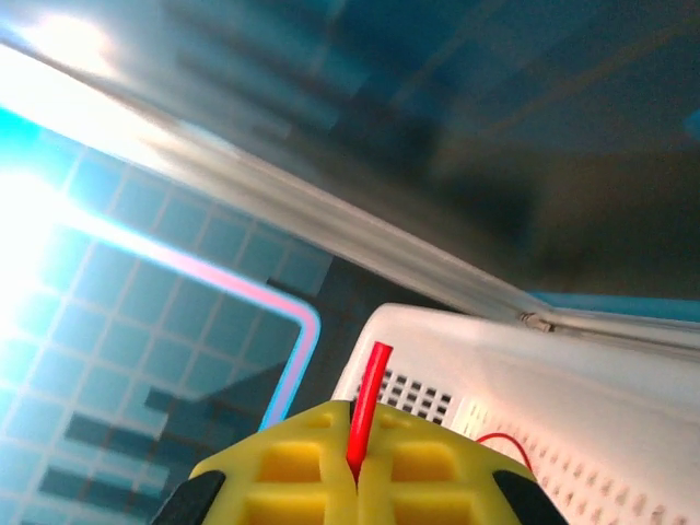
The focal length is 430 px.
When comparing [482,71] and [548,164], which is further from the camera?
[548,164]

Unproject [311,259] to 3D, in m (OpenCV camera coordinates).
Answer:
(-0.035, -0.006, 0.376)

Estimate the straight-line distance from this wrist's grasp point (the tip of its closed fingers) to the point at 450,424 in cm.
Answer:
30.1

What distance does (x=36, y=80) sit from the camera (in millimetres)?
293

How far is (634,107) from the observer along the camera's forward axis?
121 mm

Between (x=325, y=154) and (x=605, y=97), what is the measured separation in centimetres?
16.7

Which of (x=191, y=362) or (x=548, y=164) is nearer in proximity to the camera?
(x=548, y=164)

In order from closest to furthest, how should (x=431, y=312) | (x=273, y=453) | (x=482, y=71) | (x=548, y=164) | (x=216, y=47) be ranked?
1. (x=273, y=453)
2. (x=482, y=71)
3. (x=548, y=164)
4. (x=216, y=47)
5. (x=431, y=312)

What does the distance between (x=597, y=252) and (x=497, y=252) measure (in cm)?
8.2

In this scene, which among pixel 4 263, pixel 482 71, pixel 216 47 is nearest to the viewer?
pixel 482 71

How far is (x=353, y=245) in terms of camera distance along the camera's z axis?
364 millimetres

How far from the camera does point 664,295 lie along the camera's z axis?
25.0 centimetres

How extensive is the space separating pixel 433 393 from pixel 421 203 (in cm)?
18.0

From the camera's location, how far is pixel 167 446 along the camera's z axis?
34.6 centimetres

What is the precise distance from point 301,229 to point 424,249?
4.14 inches

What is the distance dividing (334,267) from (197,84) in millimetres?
190

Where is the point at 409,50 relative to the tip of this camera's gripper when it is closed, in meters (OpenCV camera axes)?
(0.017, -0.105, 0.045)

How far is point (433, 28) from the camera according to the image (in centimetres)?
12.5

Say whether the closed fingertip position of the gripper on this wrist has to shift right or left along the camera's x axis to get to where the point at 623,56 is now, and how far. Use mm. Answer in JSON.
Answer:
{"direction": "right", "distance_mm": 67}

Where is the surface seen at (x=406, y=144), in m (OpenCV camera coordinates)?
(0.026, -0.058, 0.204)

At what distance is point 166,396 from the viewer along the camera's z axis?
1.136ft

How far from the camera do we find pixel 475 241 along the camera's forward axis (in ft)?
0.995

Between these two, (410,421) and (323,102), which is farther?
(323,102)

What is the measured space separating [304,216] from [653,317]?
0.867 feet

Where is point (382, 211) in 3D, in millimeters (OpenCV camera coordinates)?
(23, -42, 328)

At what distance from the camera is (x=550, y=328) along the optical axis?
1.302 feet

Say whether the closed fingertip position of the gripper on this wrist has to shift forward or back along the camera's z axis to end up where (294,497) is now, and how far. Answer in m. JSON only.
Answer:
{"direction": "back", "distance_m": 0.034}
